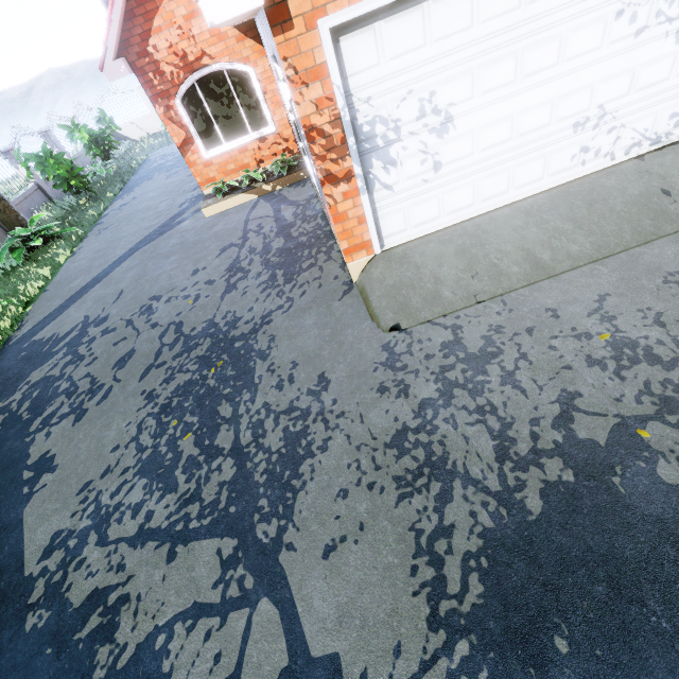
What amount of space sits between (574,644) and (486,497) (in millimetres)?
916

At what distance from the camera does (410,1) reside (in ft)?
10.6

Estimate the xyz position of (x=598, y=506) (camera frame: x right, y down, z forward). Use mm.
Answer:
(1885, 1214, 2467)

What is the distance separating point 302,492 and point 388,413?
44.3 inches

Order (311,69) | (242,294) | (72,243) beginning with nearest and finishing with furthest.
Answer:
(311,69) → (242,294) → (72,243)

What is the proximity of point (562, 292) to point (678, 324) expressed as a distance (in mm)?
1016

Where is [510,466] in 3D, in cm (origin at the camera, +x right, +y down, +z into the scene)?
(142, 105, 281)

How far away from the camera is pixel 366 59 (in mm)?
3475

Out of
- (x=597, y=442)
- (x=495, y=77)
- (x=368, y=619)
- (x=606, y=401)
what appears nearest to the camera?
(x=368, y=619)

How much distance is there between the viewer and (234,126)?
8578mm

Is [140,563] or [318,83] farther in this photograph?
[318,83]

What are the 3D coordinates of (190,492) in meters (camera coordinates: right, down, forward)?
(-1.54, 1.58, 3.51)

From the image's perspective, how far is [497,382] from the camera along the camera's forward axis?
336 centimetres

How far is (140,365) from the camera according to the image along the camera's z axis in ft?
17.3

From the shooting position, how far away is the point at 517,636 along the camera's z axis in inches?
84.4

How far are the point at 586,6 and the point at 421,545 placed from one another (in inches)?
216

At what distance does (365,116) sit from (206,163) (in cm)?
676

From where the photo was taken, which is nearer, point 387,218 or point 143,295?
point 387,218

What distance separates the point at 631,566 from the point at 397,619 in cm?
158

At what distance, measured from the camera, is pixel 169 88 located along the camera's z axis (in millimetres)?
7816

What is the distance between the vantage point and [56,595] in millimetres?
3174

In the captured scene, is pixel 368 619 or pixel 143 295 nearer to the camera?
pixel 368 619

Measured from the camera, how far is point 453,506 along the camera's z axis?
8.97ft
